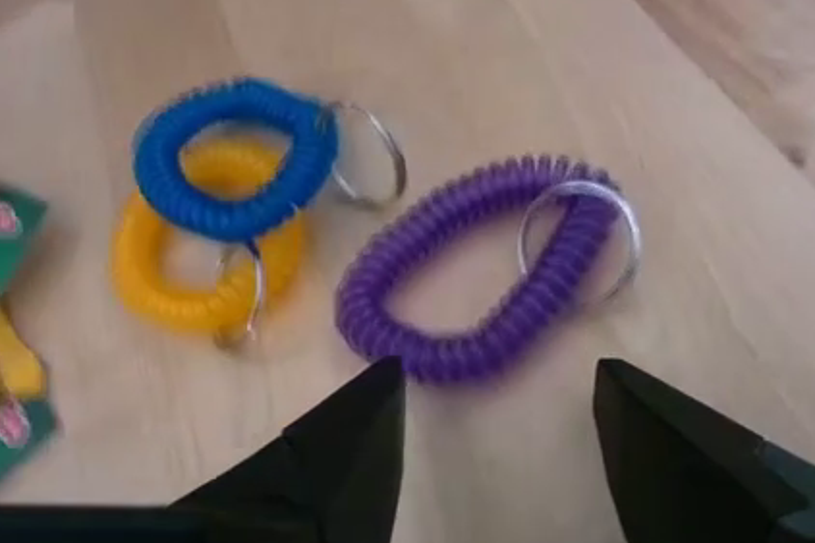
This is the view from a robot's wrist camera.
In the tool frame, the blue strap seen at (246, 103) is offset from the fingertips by 2.2 inches left, 1.7 inches up and 2.1 inches forward.
